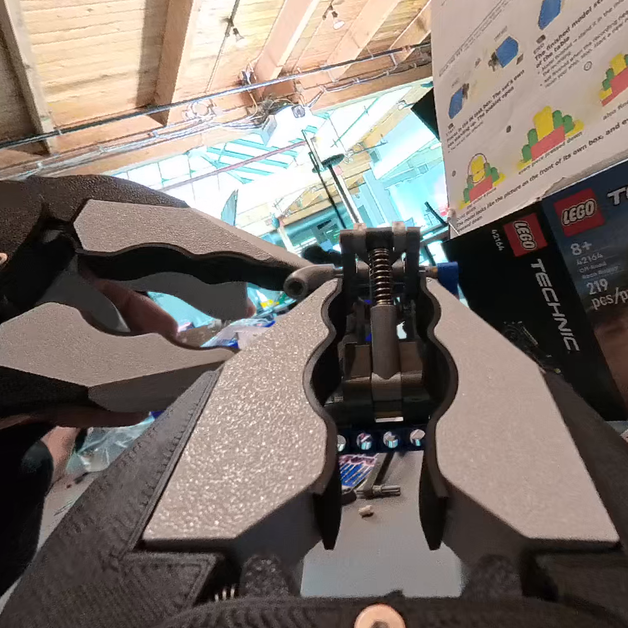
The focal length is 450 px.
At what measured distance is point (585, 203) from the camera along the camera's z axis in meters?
0.209

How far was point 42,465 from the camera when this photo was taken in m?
0.277

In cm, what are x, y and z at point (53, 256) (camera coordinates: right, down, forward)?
(-9.5, -2.1, 18.8)

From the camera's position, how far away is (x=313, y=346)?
0.334 feet

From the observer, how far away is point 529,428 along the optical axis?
7.5 cm

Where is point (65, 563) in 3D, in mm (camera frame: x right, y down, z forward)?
(-32, 33, 65)

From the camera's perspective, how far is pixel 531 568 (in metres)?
0.058

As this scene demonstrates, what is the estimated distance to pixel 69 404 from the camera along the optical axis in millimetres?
151

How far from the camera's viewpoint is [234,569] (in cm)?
6.5

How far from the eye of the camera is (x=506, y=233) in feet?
0.798

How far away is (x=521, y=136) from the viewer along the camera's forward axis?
1.273 feet

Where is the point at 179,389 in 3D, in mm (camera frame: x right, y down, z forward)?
(-39, 24, 148)

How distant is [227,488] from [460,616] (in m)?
0.038
